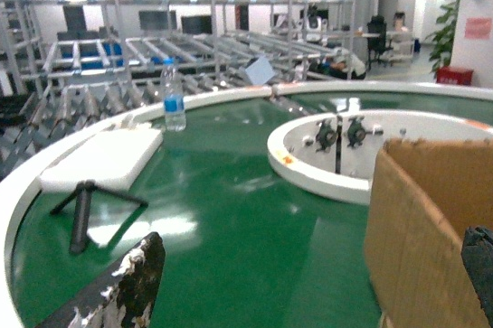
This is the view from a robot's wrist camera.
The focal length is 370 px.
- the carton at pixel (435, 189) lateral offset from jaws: right: 17.9 cm
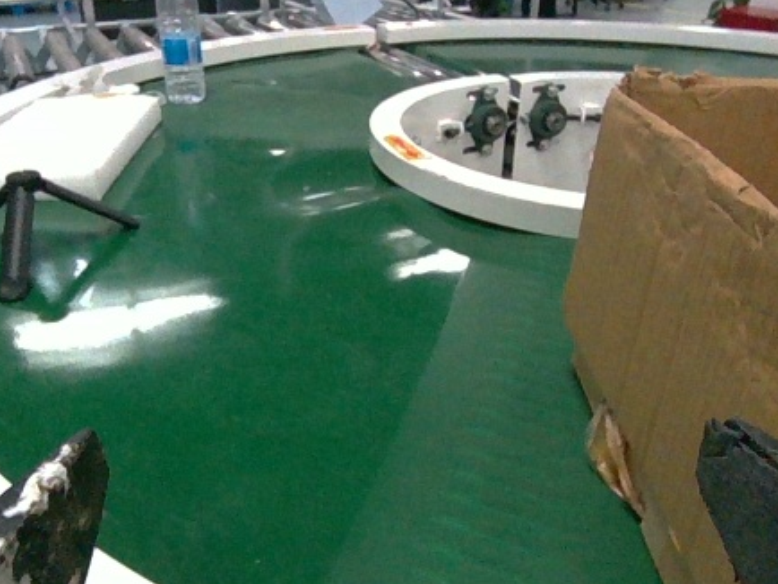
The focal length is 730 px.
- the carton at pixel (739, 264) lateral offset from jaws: right: 14.0 cm
